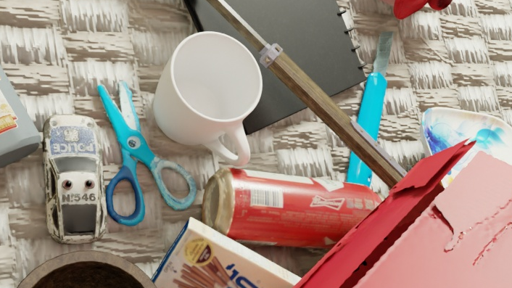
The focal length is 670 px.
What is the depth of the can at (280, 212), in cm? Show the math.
Edges: (204, 186), (377, 206)
Real span: about 16.2 cm
Span in pixels = sqrt((377 - 204)^2 + (206 - 186)^2) = 174 px
Distance = focal length * real span / span in pixels = 670 * 16.2 / 174 = 62.4 cm
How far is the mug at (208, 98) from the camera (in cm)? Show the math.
Edges: (225, 34), (226, 161)
Real span: about 11.4 cm
Span in pixels = sqrt((226 - 225)^2 + (161 - 34)^2) = 127 px
Distance = focal length * real span / span in pixels = 670 * 11.4 / 127 = 60.1 cm
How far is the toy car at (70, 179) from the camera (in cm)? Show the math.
Edges: (70, 114), (77, 243)
Real span: about 10.7 cm
Span in pixels = sqrt((77 - 70)^2 + (243 - 114)^2) = 129 px
Distance = focal length * real span / span in pixels = 670 * 10.7 / 129 = 55.6 cm
